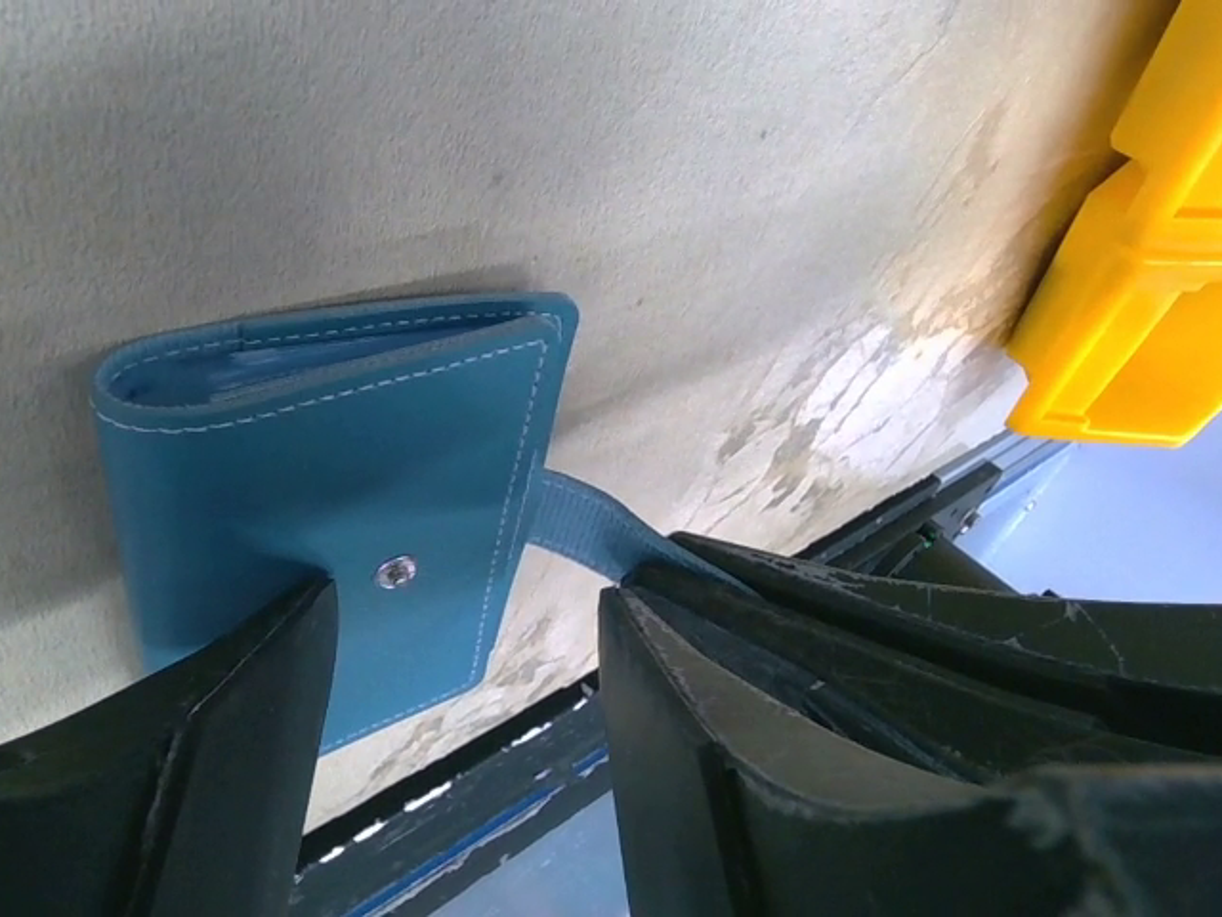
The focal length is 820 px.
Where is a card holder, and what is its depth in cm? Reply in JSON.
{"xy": [317, 461], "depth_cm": 12.4}
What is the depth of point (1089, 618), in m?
0.131
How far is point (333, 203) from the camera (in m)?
0.119
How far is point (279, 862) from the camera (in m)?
0.113
